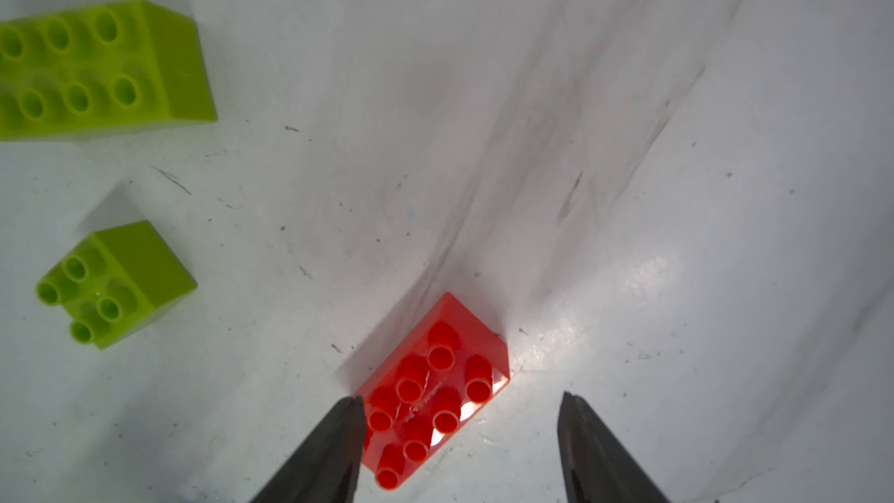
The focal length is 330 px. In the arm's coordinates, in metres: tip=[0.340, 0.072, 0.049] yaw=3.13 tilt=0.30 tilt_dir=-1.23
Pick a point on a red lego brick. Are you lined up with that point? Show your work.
Red lego brick: pixel (433, 392)
Spot straight below the gripper: (467, 378)
Offset right in the picture ≈ -0.013 m
Offset up in the picture ≈ -0.008 m
Picture right, in the arm's axes = (cos(yaw), sin(yaw)) = (cos(3.13), sin(3.13)) = (-1.000, 0.012)
Picture up, in the arm's axes = (-sin(yaw), cos(yaw)) = (-0.012, -1.000)
Move = offset right × picture right + offset up × picture up = -0.013 × (-1.000, 0.012) + (-0.008) × (-0.012, -1.000) = (0.013, 0.008) m
Goal = tip + move = (0.340, 0.072) + (0.013, 0.008) = (0.353, 0.080) m
Distance to move = √(0.013² + 0.008²) = 0.015 m
Lined up (within 0.02 m)? 0.015 < 0.02, so yes
